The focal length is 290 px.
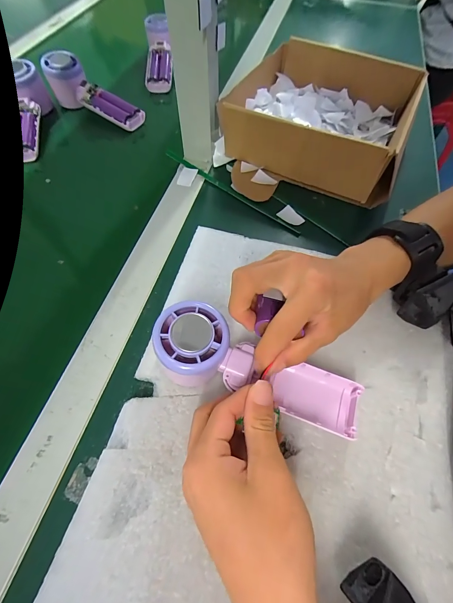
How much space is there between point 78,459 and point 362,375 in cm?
24.5

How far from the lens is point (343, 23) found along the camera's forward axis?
0.709 m

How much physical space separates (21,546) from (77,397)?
0.101 metres

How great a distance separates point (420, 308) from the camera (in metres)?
0.248

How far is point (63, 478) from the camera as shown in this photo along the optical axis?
0.725ft

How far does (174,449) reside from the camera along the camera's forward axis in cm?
22.2

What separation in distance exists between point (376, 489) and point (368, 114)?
0.480 meters

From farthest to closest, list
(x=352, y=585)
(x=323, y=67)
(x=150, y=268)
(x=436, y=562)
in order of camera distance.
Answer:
(x=323, y=67), (x=150, y=268), (x=436, y=562), (x=352, y=585)

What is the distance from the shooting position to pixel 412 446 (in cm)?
22.3

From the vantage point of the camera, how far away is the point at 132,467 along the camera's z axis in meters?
0.215

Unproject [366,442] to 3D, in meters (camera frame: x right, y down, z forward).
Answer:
(0.109, 0.110, 0.225)

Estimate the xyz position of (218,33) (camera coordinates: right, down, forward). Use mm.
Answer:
(-8, -282, 303)

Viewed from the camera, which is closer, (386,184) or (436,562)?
(436,562)

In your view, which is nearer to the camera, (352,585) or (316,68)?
(352,585)

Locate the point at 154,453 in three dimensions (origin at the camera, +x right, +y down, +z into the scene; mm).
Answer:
(-55, 116, 220)

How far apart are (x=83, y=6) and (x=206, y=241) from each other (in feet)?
2.399

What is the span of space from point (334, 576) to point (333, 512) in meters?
0.034

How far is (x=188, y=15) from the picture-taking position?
261mm

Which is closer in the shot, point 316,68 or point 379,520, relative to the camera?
point 379,520

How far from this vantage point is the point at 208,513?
0.150 meters

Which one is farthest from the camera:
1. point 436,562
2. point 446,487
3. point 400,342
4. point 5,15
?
point 5,15

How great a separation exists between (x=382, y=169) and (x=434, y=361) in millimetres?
207

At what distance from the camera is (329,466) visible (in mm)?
220
